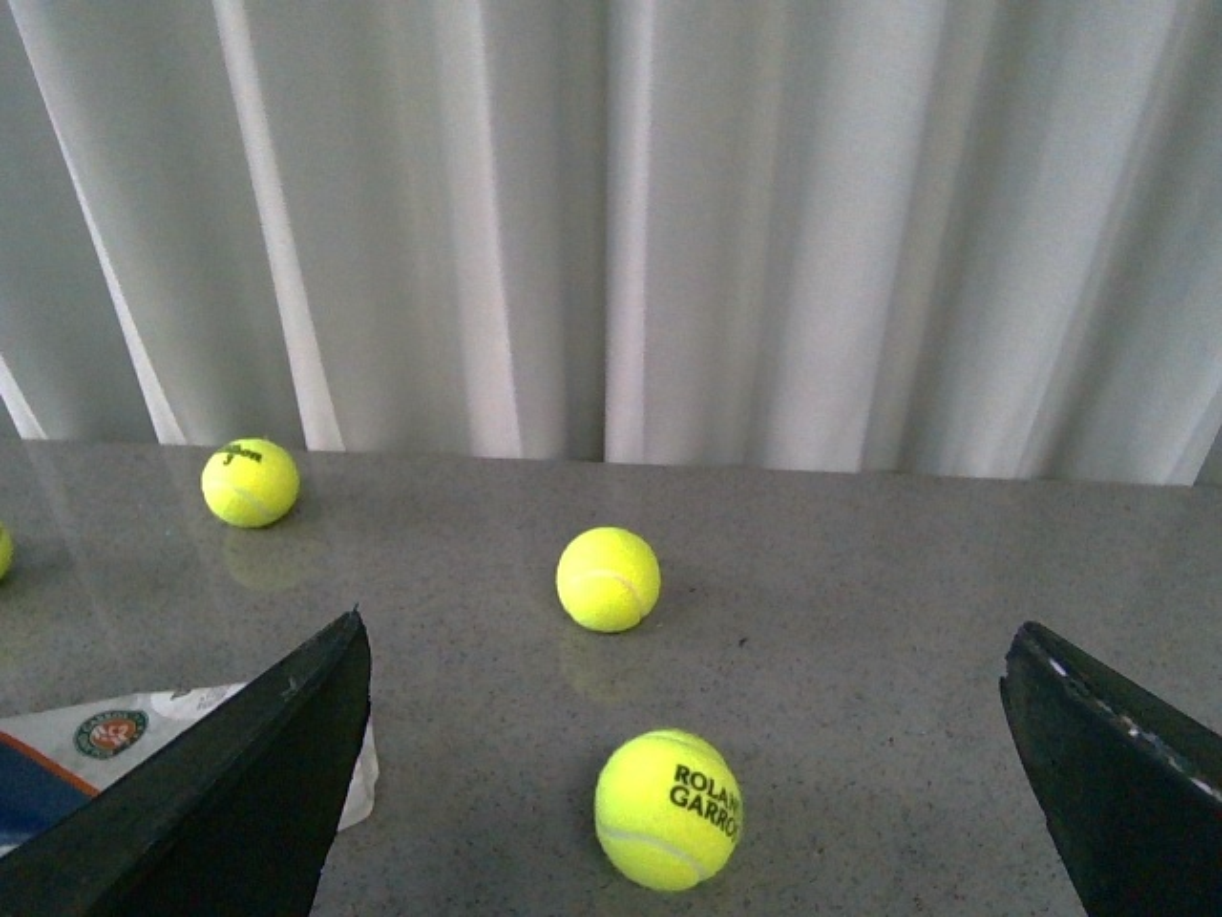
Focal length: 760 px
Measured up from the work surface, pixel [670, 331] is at 129 millimeters.
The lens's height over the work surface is 344 millimeters.
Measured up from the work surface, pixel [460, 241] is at 198 millimeters.
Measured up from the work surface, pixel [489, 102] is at 302 millimeters.
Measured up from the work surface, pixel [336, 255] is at 185 millimeters.
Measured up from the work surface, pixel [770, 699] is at 0 millimeters.
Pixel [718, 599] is 0 millimeters above the work surface.
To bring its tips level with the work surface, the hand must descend 274 millimeters.
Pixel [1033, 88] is 317 millimeters above the work surface.
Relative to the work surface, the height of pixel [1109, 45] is 345 millimeters.
